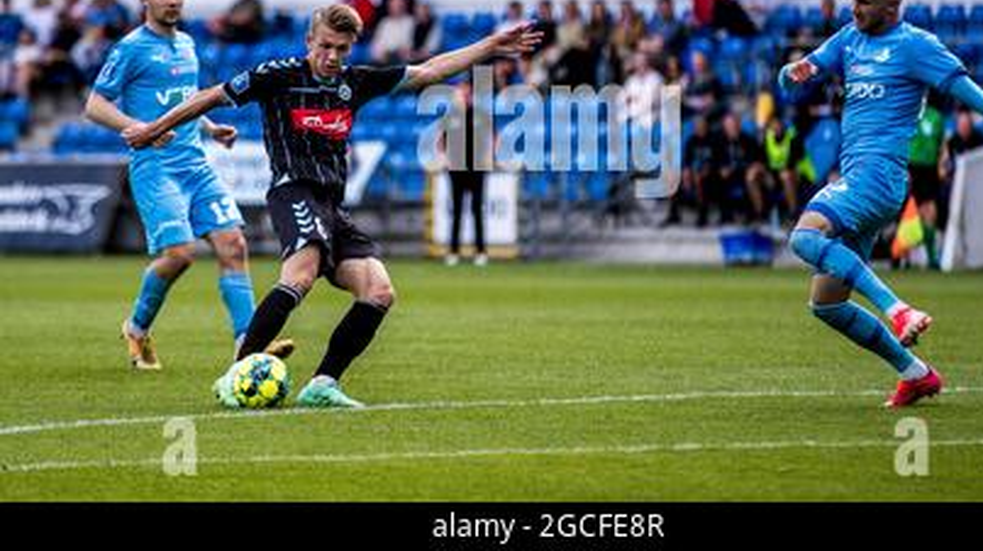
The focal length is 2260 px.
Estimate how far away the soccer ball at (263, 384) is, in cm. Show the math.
Edges: (230, 379), (289, 379)
Real span ~ 31.2 cm
Apparent span = 289 - 230 = 59 px
Distance from the camera = focal length * real span / apparent span = 2260 * 31.2 / 59 = 1195.1 cm
